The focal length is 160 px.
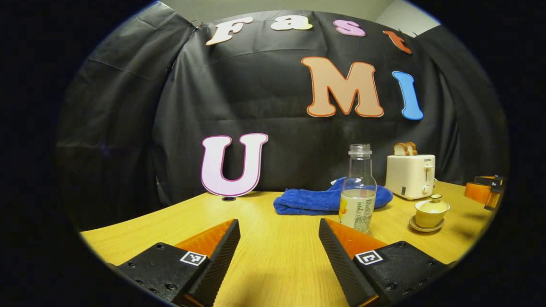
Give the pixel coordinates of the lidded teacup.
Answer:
(431, 211)

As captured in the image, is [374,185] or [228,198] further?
[228,198]

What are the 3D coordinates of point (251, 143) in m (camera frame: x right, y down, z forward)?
(-0.095, -0.048, 0.661)

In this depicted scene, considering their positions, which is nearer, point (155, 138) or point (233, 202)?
point (233, 202)

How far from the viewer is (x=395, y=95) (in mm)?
521

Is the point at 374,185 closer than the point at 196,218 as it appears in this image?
Yes

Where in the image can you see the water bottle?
[358, 195]

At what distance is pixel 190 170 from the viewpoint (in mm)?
648

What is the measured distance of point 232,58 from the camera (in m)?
0.63

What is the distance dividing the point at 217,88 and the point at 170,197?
2.169ft

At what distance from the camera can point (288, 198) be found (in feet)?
1.48

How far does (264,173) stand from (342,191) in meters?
0.47

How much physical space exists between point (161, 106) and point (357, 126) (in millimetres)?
942

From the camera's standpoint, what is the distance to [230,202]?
0.52m

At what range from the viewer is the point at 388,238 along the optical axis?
18.7 centimetres

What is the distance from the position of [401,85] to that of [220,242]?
0.93 metres

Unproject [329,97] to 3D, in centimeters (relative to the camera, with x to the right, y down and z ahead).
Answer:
(22.7, -26.0, 55.9)

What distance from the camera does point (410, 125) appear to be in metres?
0.53

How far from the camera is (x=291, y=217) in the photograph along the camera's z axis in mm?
384
